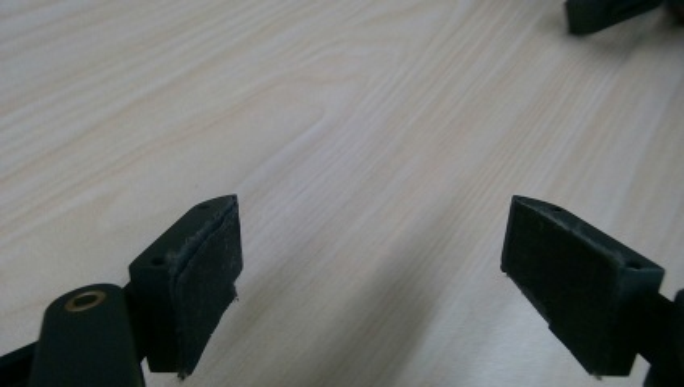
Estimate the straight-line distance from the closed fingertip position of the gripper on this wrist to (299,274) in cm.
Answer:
3.4

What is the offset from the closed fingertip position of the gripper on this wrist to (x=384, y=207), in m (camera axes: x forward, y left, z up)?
(0.026, -0.007, 0.002)

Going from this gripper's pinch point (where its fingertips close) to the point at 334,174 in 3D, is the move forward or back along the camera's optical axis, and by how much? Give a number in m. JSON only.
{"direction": "forward", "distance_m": 0.030}

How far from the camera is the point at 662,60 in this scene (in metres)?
0.21

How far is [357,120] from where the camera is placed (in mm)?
159

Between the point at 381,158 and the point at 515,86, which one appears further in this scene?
the point at 515,86

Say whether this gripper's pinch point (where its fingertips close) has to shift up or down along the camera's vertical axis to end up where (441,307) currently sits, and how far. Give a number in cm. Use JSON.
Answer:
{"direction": "down", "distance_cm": 3.3}

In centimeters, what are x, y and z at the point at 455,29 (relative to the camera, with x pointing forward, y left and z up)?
(19.9, -6.5, 9.4)

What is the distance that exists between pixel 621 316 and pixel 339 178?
9.9 centimetres

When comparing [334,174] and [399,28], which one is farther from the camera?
[399,28]

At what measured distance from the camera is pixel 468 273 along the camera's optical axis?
13.1 centimetres

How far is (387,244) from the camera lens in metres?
0.13

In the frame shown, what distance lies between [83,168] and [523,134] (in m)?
0.19

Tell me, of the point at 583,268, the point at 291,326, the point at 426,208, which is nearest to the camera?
the point at 583,268

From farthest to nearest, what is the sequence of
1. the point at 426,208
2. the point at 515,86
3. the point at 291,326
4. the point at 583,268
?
the point at 515,86
the point at 426,208
the point at 291,326
the point at 583,268

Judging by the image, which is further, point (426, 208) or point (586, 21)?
point (586, 21)

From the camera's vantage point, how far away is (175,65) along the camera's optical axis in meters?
0.16

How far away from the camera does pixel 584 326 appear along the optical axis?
0.07m

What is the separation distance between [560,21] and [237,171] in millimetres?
216

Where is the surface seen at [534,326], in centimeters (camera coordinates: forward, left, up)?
(12.5, -6.9, -4.8)

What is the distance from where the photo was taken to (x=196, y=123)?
147mm

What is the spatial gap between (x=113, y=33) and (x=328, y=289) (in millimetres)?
157

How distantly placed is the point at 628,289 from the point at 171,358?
3.35 inches

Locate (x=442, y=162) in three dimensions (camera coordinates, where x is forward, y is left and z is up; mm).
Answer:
(153, -44, 14)

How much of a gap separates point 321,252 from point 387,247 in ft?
0.08

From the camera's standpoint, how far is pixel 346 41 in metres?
0.18

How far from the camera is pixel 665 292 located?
0.415ft
